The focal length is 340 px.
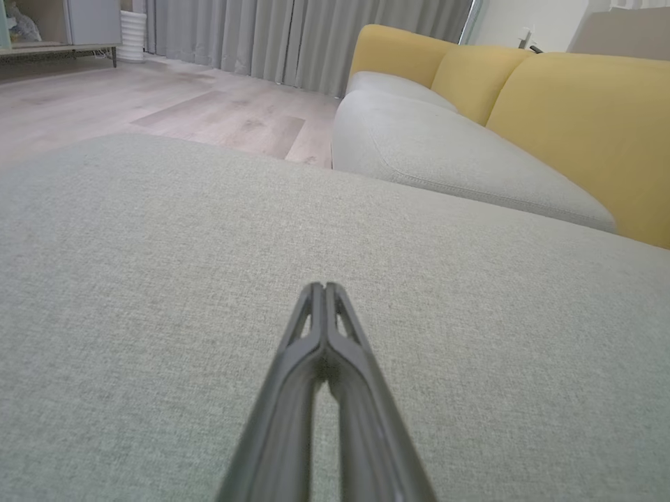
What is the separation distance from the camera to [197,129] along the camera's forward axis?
164.1 cm

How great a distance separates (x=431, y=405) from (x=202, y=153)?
0.36 metres

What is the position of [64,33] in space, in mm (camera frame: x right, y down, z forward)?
(-1603, -1296, 1930)

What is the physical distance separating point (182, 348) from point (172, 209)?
140 millimetres

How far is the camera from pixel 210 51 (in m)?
3.32

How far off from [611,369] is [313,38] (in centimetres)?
371.6

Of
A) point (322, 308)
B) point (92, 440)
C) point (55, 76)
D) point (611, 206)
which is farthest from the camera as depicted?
point (55, 76)

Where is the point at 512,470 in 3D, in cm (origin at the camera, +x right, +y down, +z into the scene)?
(8.2, 10.1, 15.2)

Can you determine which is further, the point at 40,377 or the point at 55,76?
the point at 55,76

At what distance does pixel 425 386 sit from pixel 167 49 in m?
4.11

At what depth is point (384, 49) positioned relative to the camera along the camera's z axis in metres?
2.58

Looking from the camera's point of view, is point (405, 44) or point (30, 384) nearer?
point (30, 384)

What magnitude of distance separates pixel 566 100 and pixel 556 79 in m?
0.14

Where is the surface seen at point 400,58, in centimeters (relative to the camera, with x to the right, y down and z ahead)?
(48.2, -142.7, 258.3)

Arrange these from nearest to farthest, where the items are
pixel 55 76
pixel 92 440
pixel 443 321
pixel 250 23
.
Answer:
pixel 92 440, pixel 443 321, pixel 55 76, pixel 250 23

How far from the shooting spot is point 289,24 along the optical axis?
321.3 centimetres

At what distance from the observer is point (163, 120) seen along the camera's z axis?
164.2cm

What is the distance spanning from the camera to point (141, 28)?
2.65 m

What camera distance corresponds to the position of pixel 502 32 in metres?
2.36

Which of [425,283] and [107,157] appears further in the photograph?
[107,157]

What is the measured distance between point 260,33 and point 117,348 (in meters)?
3.79

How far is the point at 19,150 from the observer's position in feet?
3.49

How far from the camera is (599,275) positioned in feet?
1.06
